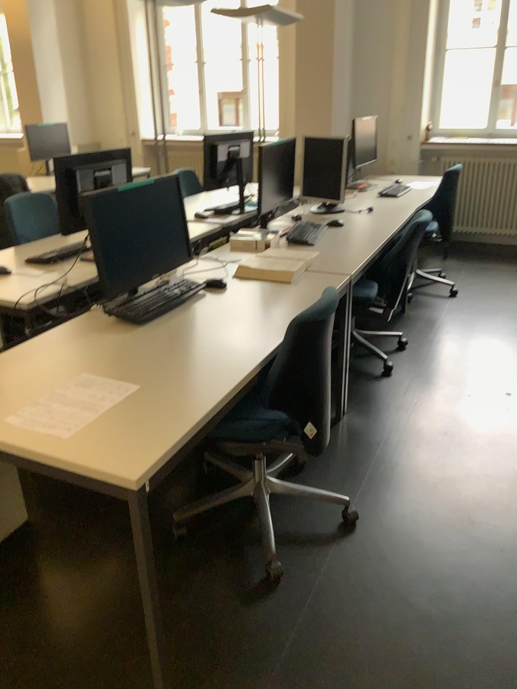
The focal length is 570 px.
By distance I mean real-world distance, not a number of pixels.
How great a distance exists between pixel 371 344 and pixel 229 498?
5.82ft

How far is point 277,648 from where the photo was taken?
66.1 inches

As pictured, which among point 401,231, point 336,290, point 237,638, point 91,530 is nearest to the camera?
point 237,638

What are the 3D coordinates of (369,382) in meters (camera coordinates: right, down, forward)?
(0.63, 0.25, 3.23)

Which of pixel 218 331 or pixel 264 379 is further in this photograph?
pixel 218 331

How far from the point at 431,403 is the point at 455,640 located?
57.4 inches

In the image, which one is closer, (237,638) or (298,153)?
(237,638)

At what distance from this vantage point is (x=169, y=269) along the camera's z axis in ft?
7.64

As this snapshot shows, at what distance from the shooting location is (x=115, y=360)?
6.06ft

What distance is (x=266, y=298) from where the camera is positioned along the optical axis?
2375mm

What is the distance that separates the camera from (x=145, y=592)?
1.45 m

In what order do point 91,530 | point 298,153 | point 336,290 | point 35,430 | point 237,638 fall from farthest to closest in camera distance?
point 298,153 → point 336,290 → point 91,530 → point 237,638 → point 35,430

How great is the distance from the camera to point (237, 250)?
317 centimetres

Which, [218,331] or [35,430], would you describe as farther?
[218,331]

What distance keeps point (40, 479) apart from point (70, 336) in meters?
0.65

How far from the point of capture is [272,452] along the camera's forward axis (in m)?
1.99

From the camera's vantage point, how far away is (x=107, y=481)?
1.27 meters

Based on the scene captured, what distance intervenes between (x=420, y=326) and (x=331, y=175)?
1222 millimetres

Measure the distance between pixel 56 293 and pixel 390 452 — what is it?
167 centimetres

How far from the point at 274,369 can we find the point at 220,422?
1.21ft

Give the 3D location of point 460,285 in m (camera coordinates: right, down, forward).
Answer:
(1.70, -0.43, 4.81)

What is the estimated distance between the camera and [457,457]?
2.54 meters

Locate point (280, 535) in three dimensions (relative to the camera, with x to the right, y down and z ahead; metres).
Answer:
(0.08, 0.73, 2.11)
